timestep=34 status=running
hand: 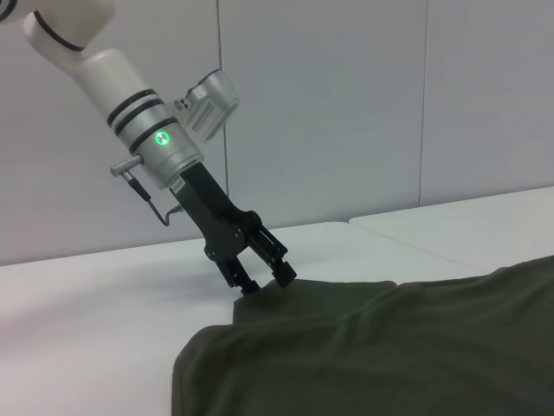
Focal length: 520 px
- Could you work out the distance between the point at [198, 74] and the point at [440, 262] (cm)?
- Roughly 44.6 cm
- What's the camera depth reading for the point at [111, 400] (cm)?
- Roughly 39.7 cm
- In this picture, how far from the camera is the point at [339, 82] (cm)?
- Roughly 90.3 cm
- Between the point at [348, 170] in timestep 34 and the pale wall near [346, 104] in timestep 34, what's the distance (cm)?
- Roughly 11.7 cm
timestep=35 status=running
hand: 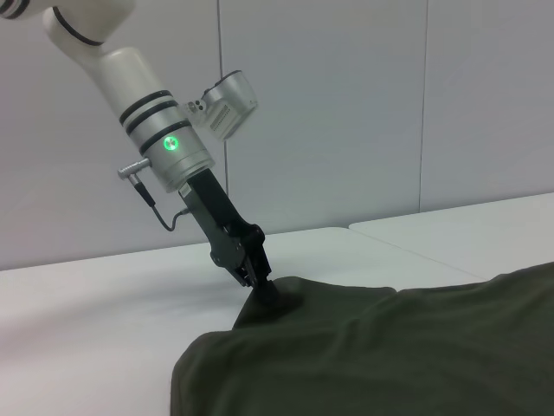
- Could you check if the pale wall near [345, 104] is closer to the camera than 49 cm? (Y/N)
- N
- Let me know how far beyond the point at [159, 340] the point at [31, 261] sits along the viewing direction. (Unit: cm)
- Roughly 24.8 cm
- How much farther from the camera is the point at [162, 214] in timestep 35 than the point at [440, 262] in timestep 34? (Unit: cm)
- 13.3 cm
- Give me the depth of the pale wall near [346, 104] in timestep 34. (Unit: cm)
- Roughly 91.7 cm
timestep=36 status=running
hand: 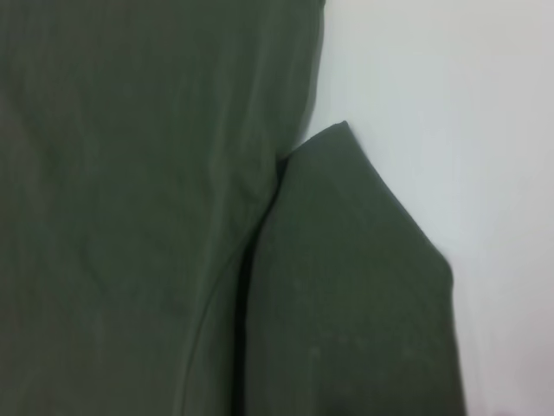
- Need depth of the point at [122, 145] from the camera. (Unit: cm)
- Roughly 30.9 cm
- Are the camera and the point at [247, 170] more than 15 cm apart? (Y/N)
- Y
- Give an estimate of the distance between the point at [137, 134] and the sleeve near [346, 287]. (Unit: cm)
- Roughly 15.8 cm
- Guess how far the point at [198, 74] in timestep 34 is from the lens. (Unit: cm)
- Roughly 80.1 cm
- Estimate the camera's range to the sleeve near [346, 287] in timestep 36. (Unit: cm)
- Roughly 23.3 cm
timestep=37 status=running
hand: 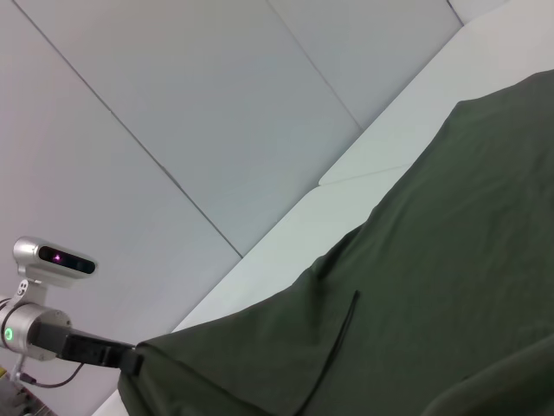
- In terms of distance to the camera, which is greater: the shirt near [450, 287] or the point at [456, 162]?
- The point at [456, 162]
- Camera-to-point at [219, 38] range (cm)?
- Roughly 101.0 cm
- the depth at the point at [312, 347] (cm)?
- Roughly 53.2 cm
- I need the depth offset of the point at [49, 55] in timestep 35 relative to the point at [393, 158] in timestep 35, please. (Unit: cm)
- Roughly -26.8 cm
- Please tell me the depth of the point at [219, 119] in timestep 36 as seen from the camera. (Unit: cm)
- Roughly 29.5 cm
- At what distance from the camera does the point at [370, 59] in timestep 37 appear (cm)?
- Roughly 117.0 cm
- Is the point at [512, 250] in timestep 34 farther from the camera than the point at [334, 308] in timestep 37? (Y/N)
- Y
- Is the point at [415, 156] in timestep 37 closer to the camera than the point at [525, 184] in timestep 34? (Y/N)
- Y
